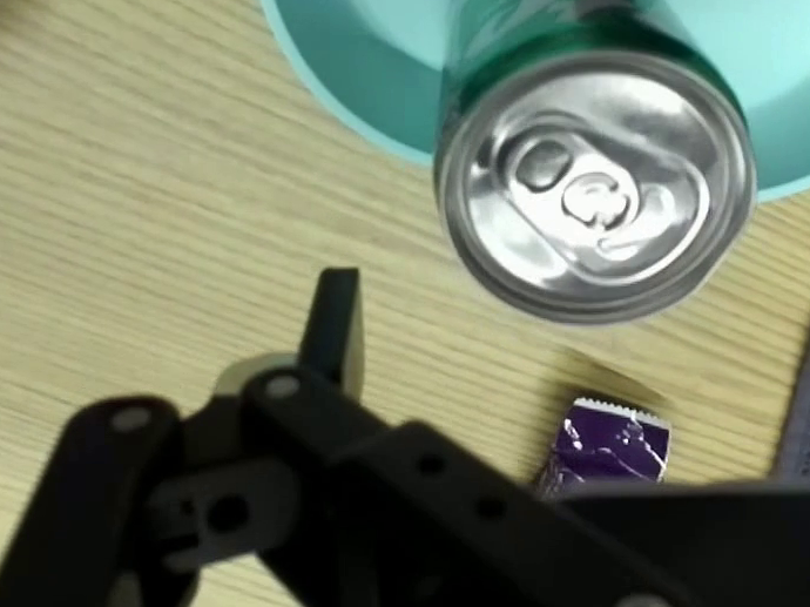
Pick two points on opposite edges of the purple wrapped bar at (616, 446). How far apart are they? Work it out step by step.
Real size ≈ 4.2 cm
Endpoints: (549, 446), (668, 446)
Size in pixels = 668 - 549 = 119 px
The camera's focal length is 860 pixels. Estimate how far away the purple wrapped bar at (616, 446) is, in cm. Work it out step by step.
Depth = focal length × real size / size in pixels = 860 × 4.2 / 119 = 30.4 cm
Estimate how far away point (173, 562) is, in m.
0.102
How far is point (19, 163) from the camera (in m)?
0.263
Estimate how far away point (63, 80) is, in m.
0.251
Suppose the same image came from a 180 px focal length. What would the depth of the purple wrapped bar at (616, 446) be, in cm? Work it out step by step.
Depth = focal length × real size / size in pixels = 180 × 4.2 / 119 = 6.4 cm
